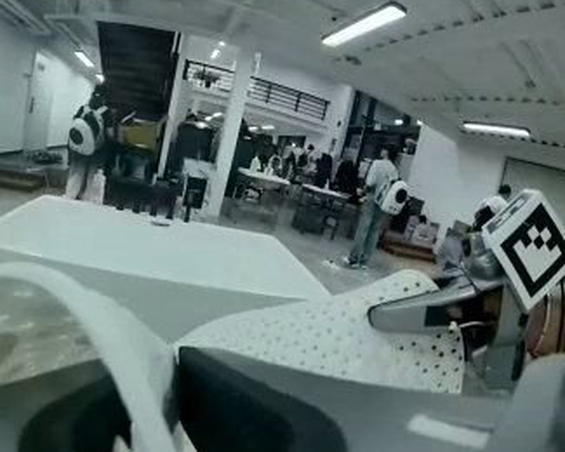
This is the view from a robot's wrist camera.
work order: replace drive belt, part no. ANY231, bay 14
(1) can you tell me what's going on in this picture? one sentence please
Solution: a wide-angle view from a gripper shows a white dotted item near its jaws and a white surface, with people wearing backpack-like gear standing around a large indoor space with tables and a balcony.
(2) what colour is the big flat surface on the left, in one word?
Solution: white
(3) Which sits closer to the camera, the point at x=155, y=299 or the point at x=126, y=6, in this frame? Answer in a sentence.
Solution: Depth-wise, of the point at x=155, y=299 and the point at x=126, y=6, the nearer is the point at x=155, y=299.
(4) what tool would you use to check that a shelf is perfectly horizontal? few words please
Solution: a spirit level
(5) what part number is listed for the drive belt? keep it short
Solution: ANY231
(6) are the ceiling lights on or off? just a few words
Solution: they're switched on
